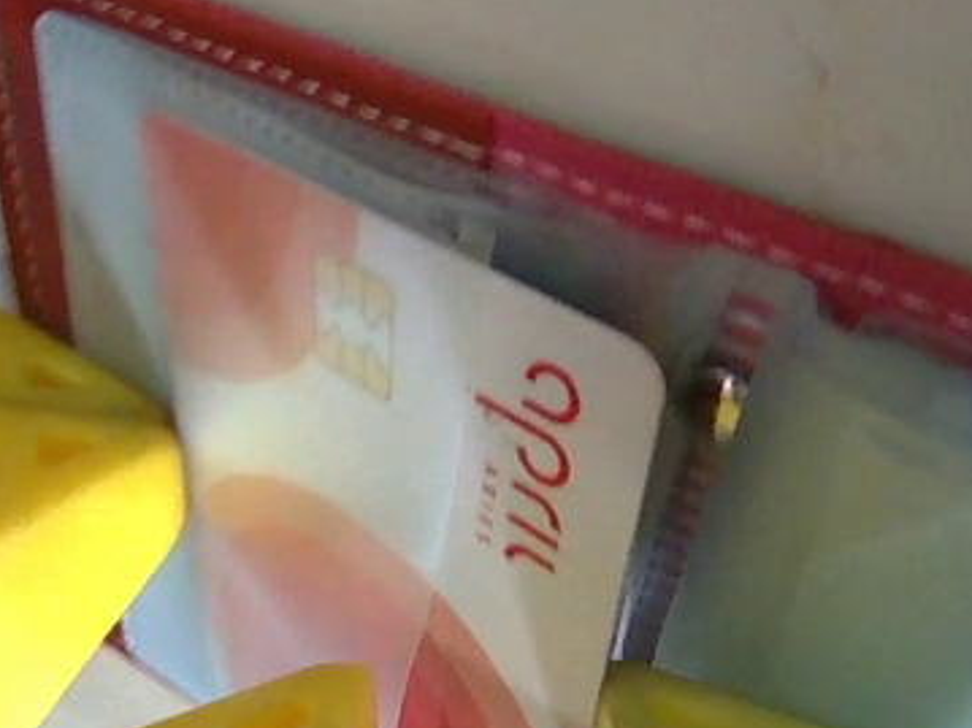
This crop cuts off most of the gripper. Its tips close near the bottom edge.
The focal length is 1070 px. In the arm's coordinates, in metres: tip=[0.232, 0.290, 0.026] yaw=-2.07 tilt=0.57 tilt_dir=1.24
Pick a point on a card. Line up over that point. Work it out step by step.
Card: pixel (393, 447)
Where the gripper would land: (495, 697)
Offset right in the picture: about -0.012 m
Offset up in the picture: about 0.022 m
Picture right, in the arm's axes = (cos(yaw), sin(yaw)) = (cos(-2.07), sin(-2.07)) = (-0.479, -0.878)
Picture up, in the arm's axes = (-sin(yaw), cos(yaw)) = (0.878, -0.479)
Move = offset right * picture right + offset up * picture up = -0.012 * (-0.479, -0.878) + 0.022 * (0.878, -0.479) = (0.025, 0.000) m
New position = tip + move = (0.232, 0.290) + (0.025, 0.000) = (0.257, 0.290) m
Length of the move = sqrt(0.025^2 + 0.000^2) = 0.025 m
Lined up before the move (within 0.02 m)? 0.025 >= 0.02, so no
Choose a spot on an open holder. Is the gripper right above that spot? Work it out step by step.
Open holder: pixel (258, 52)
Where the gripper would land: (495, 697)
Offset right in the picture: about -0.028 m
Offset up in the picture: about 0.052 m
Picture right, in the arm's axes = (cos(yaw), sin(yaw)) = (cos(-2.07), sin(-2.07)) = (-0.479, -0.878)
Picture up, in the arm's axes = (-sin(yaw), cos(yaw)) = (0.878, -0.479)
Move = offset right * picture right + offset up * picture up = -0.028 * (-0.479, -0.878) + 0.052 * (0.878, -0.479) = (0.059, 0.000) m
New position = tip + move = (0.232, 0.290) + (0.059, 0.000) = (0.291, 0.290) m
Length of the move = sqrt(0.059^2 + 0.000^2) = 0.059 m
Lined up (within 0.02 m)? 0.059 >= 0.02, so no
